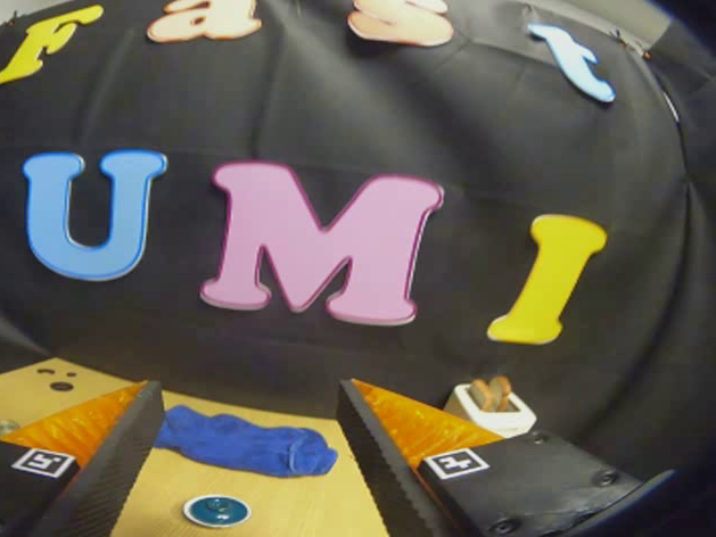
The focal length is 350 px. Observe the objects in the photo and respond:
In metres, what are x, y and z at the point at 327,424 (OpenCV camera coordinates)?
(-0.043, 0.371, 0.656)

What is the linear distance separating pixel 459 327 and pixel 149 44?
2.799 ft

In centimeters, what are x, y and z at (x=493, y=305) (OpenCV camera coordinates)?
(26.4, 7.5, 60.6)

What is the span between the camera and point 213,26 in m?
0.451

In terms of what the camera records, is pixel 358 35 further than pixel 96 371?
No

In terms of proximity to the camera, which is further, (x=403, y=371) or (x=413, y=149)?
(x=403, y=371)

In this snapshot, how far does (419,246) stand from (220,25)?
23.51 inches

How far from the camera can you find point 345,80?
1.644ft

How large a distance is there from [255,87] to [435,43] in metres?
0.364

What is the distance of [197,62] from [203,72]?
0.033m

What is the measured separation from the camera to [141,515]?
10.74 inches

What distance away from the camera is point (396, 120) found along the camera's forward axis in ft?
1.715

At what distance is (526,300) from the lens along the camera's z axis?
60.7cm

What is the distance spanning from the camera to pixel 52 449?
54mm

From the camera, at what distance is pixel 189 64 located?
45.6 cm

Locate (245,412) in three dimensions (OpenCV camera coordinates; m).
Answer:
(-0.209, 0.333, 0.614)

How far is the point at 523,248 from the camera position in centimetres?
58.7

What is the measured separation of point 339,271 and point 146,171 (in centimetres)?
38.0

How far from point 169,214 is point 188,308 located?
0.192m

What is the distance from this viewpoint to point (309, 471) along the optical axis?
0.489m

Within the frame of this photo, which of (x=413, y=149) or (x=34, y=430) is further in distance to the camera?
(x=413, y=149)
